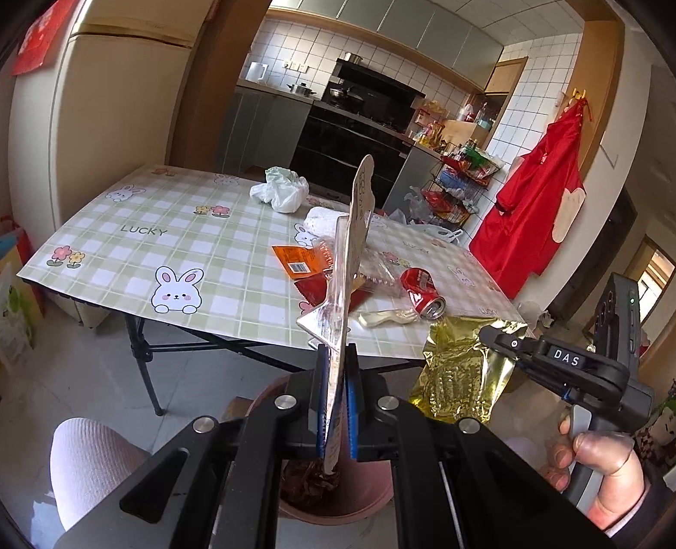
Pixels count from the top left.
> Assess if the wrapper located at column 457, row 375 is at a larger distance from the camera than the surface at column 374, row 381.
yes
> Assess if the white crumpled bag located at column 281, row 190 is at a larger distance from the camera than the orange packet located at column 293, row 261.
yes
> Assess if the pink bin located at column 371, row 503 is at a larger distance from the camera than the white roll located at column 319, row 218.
no
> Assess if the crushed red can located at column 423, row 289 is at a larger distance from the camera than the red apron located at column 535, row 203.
no
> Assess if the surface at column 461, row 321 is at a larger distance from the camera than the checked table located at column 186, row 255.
no
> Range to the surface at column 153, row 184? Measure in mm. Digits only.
508
